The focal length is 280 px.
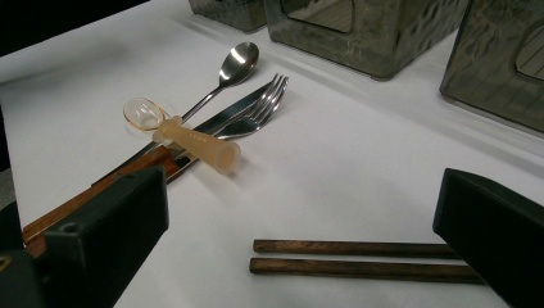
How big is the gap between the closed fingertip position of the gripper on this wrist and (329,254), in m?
0.053

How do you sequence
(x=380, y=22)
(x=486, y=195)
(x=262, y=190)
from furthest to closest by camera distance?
(x=380, y=22) → (x=262, y=190) → (x=486, y=195)

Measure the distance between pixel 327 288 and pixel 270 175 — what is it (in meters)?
0.075

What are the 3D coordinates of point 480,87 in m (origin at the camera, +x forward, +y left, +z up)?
(0.173, -0.131, 0.041)

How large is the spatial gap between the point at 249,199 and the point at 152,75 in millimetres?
213

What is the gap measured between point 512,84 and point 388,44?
8.0 centimetres

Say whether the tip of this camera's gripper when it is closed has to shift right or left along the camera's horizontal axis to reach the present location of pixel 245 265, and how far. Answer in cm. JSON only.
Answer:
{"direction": "left", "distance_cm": 2.2}

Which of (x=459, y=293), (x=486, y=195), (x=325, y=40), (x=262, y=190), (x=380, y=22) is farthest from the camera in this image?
(x=325, y=40)

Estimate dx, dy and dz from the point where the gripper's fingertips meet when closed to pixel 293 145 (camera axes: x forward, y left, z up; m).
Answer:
(0.080, -0.006, 0.012)

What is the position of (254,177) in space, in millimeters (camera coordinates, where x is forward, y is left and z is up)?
(179, 11, -15)

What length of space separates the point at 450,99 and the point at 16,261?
0.756 ft

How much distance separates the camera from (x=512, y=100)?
0.164 meters

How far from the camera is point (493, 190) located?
7.0cm

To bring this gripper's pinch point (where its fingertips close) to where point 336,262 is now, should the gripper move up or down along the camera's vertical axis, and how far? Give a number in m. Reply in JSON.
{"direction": "down", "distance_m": 0.045}

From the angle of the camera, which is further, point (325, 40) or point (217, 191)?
point (325, 40)

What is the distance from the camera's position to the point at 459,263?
0.409ft

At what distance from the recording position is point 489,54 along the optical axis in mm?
159

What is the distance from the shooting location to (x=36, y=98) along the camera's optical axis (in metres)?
0.317

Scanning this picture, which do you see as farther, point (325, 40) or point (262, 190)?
point (325, 40)

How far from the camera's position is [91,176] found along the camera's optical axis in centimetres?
20.7

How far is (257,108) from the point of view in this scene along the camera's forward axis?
220 millimetres

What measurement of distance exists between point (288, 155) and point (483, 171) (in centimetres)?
11.2

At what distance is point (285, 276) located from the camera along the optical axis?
13.3 centimetres

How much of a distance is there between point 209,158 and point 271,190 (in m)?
0.042

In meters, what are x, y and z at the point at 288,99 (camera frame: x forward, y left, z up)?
(0.229, -0.013, 0.045)

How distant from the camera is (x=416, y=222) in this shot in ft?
0.460

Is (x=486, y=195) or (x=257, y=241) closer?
(x=486, y=195)
